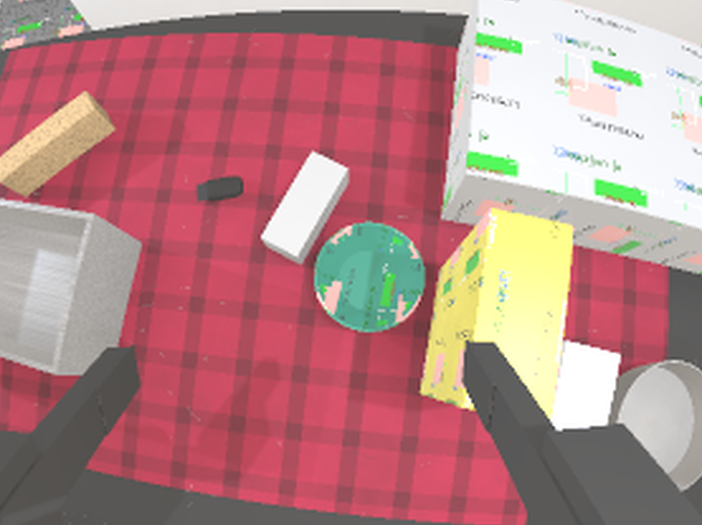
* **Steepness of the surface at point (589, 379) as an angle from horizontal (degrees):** 0
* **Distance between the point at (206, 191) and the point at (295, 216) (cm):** 8.3
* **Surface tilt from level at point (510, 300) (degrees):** 0
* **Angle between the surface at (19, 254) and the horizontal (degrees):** 0
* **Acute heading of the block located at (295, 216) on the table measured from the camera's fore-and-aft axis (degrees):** 31
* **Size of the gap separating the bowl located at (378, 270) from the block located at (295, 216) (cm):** 1.1
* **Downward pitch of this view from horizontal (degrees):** 78
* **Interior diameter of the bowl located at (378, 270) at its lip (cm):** 7.7
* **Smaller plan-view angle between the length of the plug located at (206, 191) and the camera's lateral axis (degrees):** 8
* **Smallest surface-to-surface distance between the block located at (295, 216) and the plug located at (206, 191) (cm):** 3.8
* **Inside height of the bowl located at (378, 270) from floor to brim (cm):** 1.8
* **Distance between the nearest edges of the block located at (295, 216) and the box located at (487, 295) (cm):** 9.5
